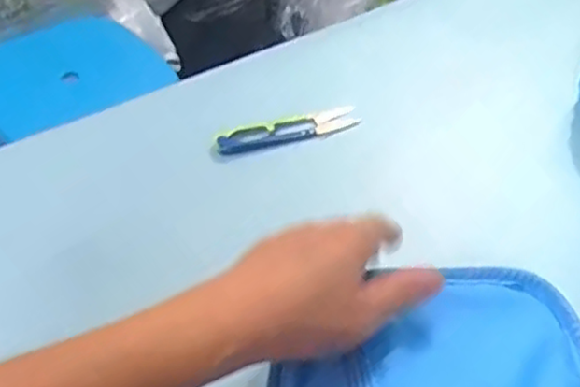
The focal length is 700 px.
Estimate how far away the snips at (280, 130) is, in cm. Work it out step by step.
Endpoints: (216, 147), (360, 118)
Physical size ≈ 11.7 cm
Apparent size = √((360 − 216)² + (147 − 118)²) = 147 px
Depth = focal length × physical size ÷ apparent size = 700 × 11.7 ÷ 147 = 55.7 cm
